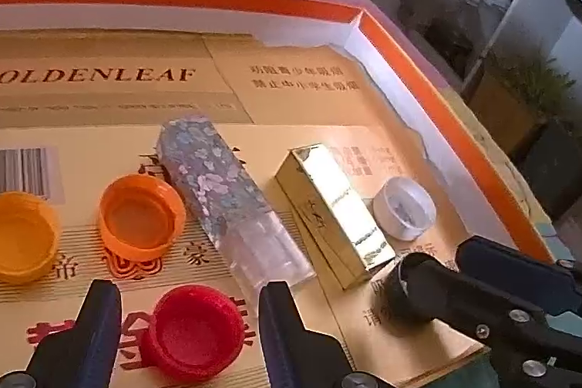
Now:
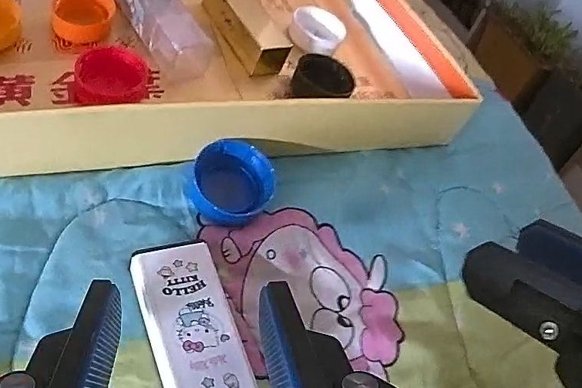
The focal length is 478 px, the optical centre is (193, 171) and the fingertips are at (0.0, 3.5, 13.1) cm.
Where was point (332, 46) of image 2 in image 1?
[423, 231]
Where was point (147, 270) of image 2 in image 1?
out of view
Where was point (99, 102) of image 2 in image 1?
[188, 377]
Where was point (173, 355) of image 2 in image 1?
out of view
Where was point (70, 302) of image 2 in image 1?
out of view
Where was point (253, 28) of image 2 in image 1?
[347, 227]
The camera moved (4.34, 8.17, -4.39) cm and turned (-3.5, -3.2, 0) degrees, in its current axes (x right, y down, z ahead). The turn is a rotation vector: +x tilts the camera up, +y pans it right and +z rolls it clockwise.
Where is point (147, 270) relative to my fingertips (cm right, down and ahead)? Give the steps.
In image 1: out of view, so can't triangulate
Estimated depth: about 14.2 cm
Right of the camera = (x - centre x) * depth / focal length = (147 - 193) * 14.2 / 478 = -1.4 cm
Down from the camera = (y - centre y) * depth / focal length = (270 - 171) * 14.2 / 478 = 2.9 cm
From the fingertips = (right, down, depth) - fingertips = (-1.4, 2.9, 14.2) - (0.0, 3.5, 13.1) = (-1.4, -0.6, 1.1) cm
Between the fingers? maybe
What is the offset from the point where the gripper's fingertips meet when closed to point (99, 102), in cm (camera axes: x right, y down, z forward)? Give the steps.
In image 1: (188, 377)
Lens distortion: large, but it has little effect on this depth
Without the rotation = (188, 377) rotated by (3.5, 3.2, 0) degrees = (215, 343)
Parallax in y = 343 - 102 = 241 px
Pixels from centre = 343 - 171 = 172 px
Depth = (focal length * move down - pixels from centre * move ahead) / parallax = (478 * 8.17 - 172 * (-4.39)) / 241 = (3905.26 - (-755.08)) / 241 = 4660.34 / 241 = 19.3 cm
Right of the camera = (x - centre x) * depth / focal length = (99 - 193) * 19.3 / 478 = -3.8 cm
Down from the camera = (y - centre y) * depth / focal length = (102 - 171) * 19.3 / 478 = -2.8 cm
From the fingertips = (right, down, depth) - fingertips = (-3.8, -2.8, 19.3) - (0.0, 3.5, 13.1) = (-3.8, -6.3, 6.2) cm
Between the fingers? no
